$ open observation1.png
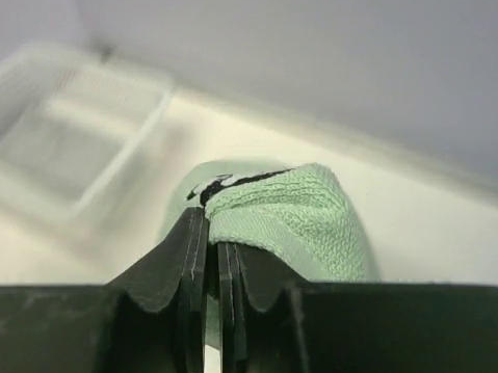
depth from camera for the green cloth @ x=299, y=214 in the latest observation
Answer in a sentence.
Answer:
It's about 12.6 cm away.
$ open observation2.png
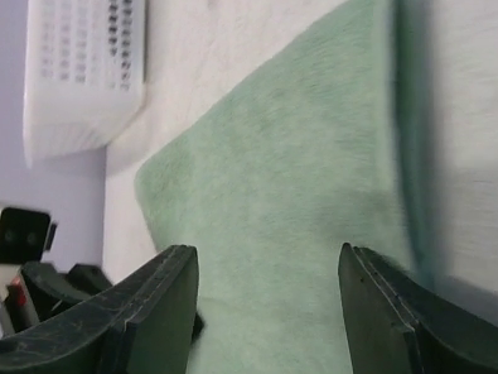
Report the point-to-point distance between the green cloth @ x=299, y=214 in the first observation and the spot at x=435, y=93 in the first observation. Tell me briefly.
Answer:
About 51.4 cm, straight-line.
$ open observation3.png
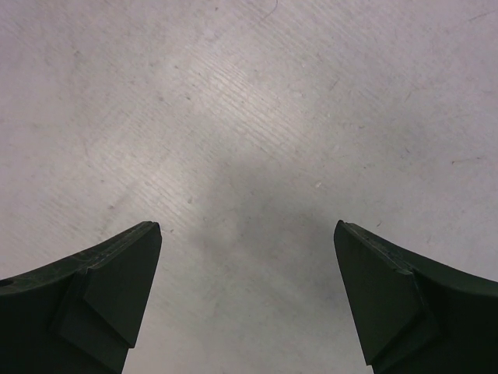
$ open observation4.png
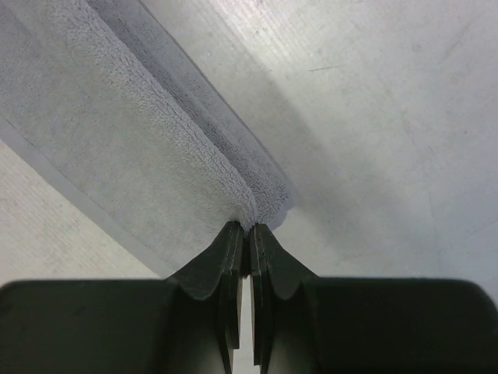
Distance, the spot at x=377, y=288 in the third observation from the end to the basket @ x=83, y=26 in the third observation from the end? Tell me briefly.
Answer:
roughly 42.1 cm
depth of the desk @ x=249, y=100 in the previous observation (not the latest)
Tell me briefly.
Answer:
21.9 cm or so.
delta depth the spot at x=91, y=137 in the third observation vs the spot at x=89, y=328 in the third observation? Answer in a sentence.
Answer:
It's 14.3 cm farther away.
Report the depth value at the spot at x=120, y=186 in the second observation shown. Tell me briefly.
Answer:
Depth: 61.8 cm.
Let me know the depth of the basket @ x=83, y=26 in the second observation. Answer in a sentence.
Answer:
I'd say 45.0 cm.
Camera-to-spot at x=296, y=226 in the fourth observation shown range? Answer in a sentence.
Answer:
That's 24.0 cm.
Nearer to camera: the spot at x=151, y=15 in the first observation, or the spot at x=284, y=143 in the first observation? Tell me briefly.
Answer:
The spot at x=284, y=143 in the first observation, I think.
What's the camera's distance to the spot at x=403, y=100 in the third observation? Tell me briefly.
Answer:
21.5 cm, roughly.
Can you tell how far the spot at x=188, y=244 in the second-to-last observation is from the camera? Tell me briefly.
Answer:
Approximately 22.9 cm.
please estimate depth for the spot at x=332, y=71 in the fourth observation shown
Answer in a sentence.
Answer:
Its depth is about 20.1 cm.
